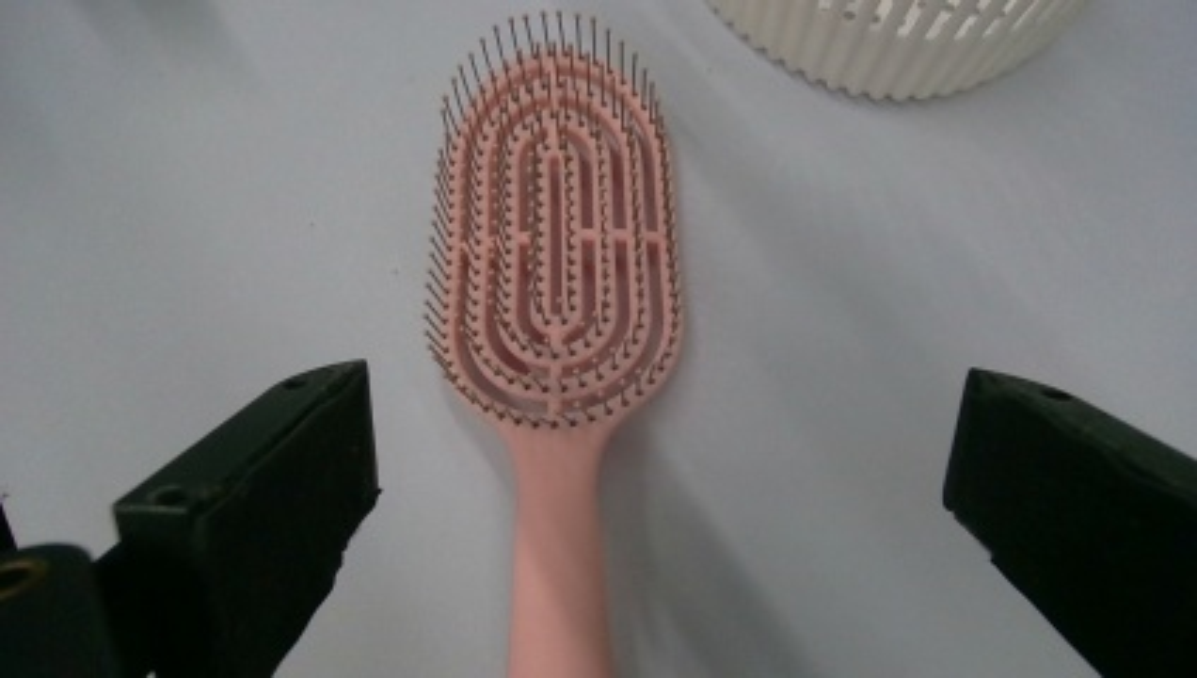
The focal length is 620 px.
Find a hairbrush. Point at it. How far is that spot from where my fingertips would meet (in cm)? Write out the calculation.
Where the fingertips would meet: at (646, 374), depth ~ 11.2 cm
Hairbrush: at (557, 326), depth ~ 17.0 cm
Forward = object depth - fingertip depth = 17.0 - 11.2 = 5.8 cm
Right of the fingertips ~ -2.0 cm
Down from the fingertips ~ -1.0 cm
Total distance = sqrt(forward**2 + right**2 + down**2) = sqrt(5.8**2 + (-2.0)**2 + (-1.0)**2) = 6.2 cm
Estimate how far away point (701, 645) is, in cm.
15.8
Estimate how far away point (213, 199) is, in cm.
20.6
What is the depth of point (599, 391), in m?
0.162
